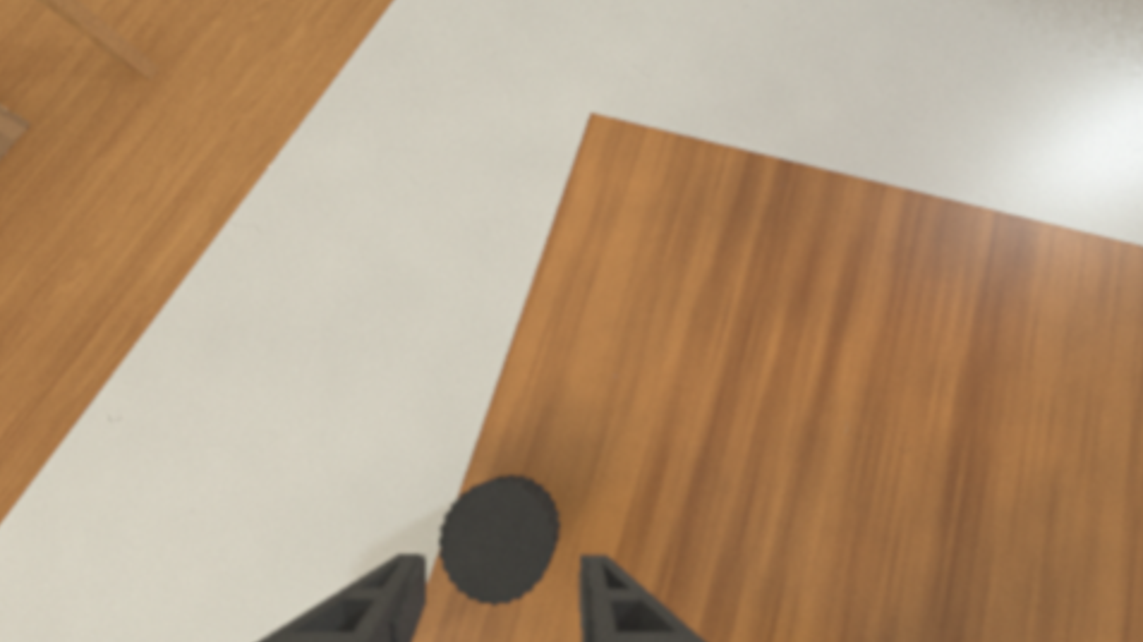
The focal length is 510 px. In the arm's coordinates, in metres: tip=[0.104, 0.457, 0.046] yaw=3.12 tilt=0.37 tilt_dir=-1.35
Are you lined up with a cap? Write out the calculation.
Cap: pixel (499, 540)
Spot straight below the gripper: (529, 540)
Offset right in the image ≈ -0.009 m
Offset up in the image ≈ 0.000 m
Image right, in the arm's axes = (cos(yaw), sin(yaw)) = (cos(3.12), sin(3.12)) = (-1.000, 0.022)
Image up, in the arm's axes = (-sin(yaw), cos(yaw)) = (-0.022, -1.000)
Move = offset right · image right + offset up · image up = -0.009 · (-1.000, 0.022) + 0.000 · (-0.022, -1.000) = (0.009, 0.000) m
Target = tip + move = (0.104, 0.457) + (0.009, 0.000) = (0.113, 0.457) m
Distance to move = √(0.009² + 0.000²) = 0.009 m
Lined up (within 0.02 m)? 0.009 < 0.02, so yes
